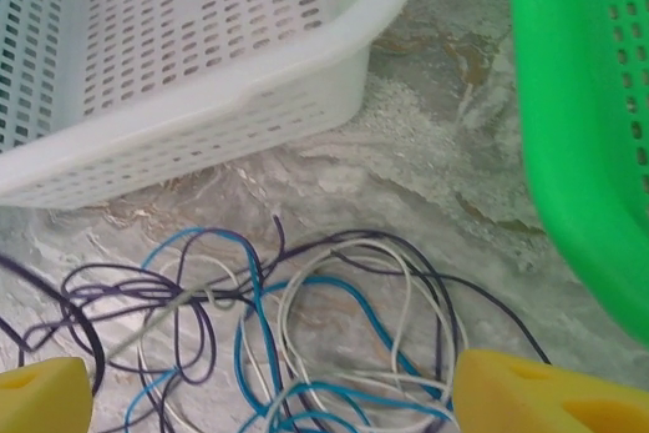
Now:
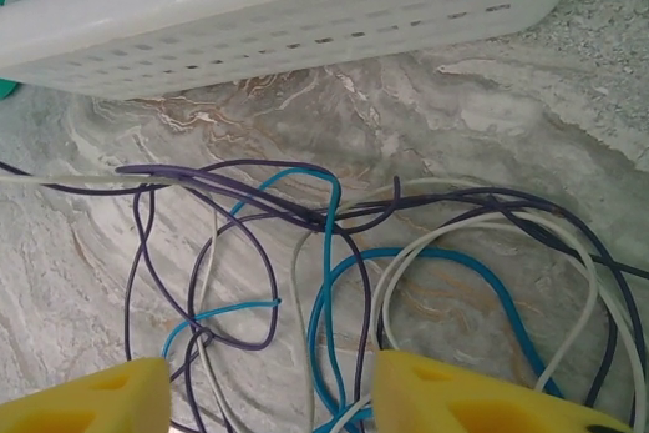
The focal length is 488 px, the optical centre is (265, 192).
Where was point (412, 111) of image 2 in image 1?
[287, 186]
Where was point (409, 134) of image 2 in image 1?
[287, 202]
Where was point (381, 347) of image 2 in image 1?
[288, 356]
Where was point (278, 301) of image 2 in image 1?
[215, 341]
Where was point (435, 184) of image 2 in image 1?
[309, 234]
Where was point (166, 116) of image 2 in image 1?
[111, 216]
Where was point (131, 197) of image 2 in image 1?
[89, 284]
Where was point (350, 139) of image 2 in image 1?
[248, 211]
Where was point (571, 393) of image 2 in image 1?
[412, 357]
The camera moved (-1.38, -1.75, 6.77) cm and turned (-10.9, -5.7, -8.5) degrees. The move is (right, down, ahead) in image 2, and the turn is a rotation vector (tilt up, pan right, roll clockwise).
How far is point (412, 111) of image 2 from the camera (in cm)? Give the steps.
Match in image 1: (287, 186)
Lens distortion: small
Without the rotation = (287, 186) rotated by (10.9, 5.7, 8.5) degrees = (345, 99)
Shift in x = 345 − 412 = -67 px
Pixels from centre = 345 − 265 = 80 px
Depth = (focal length × move right − pixels from centre × move ahead) ÷ shift = (488 × (-1.38) − 80 × 6.77) ÷ (-67) = (-673.44 − 541.6) ÷ (-67) = -1215.04 ÷ (-67) = 18.1 cm
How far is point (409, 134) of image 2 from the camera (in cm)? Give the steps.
Match in image 1: (287, 202)
Lens distortion: small
Without the rotation = (287, 202) rotated by (10.9, 5.7, 8.5) degrees = (342, 115)
Shift in x = 342 − 409 = -67 px
Pixels from centre = 342 − 265 = 77 px
Depth = (focal length × move right − pixels from centre × move ahead) ÷ shift = (488 × (-1.38) − 77 × 6.77) ÷ (-67) = (-673.44 − 521.29) ÷ (-67) = -1194.73 ÷ (-67) = 17.8 cm
